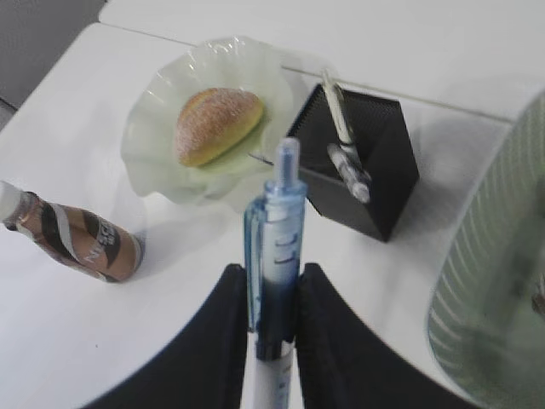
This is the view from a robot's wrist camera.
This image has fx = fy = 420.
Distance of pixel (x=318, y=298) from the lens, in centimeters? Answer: ~9.5 centimeters
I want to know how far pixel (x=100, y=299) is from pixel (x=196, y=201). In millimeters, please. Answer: ~154 millimeters
